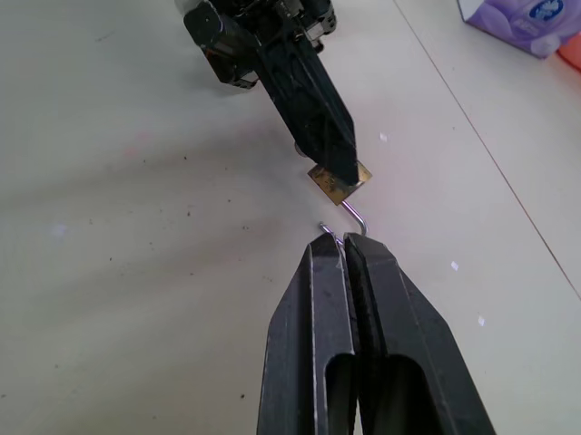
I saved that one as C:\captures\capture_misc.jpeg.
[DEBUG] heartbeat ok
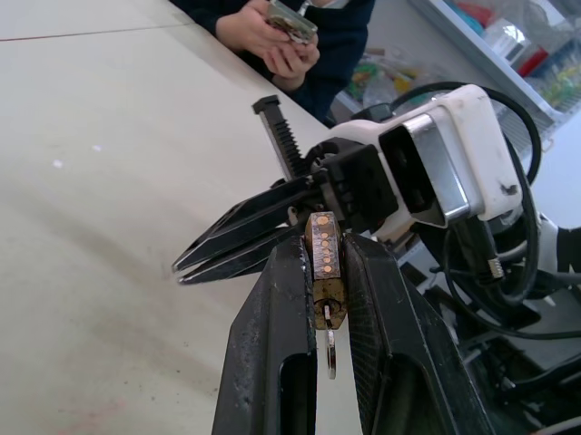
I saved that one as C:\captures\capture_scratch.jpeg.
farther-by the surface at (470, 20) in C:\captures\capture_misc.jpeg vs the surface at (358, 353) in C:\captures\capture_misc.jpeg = 28 centimetres
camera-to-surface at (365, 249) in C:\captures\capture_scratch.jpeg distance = 8 centimetres
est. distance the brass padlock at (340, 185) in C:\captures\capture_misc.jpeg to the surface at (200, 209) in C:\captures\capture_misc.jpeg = 7 centimetres
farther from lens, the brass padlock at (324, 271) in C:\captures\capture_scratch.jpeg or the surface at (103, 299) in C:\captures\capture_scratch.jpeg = The surface at (103, 299) in C:\captures\capture_scratch.jpeg
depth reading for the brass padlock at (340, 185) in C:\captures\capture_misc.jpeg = 17 centimetres
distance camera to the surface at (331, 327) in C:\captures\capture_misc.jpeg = 6 centimetres
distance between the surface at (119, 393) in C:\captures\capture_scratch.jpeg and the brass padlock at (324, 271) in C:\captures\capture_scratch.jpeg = 11 centimetres
